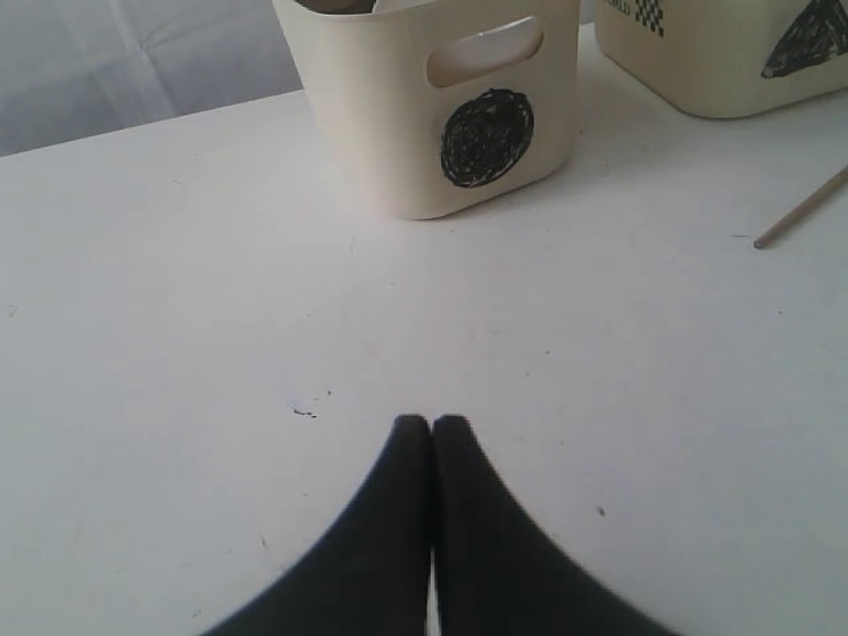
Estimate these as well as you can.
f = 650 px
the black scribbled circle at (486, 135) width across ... 0.069 m
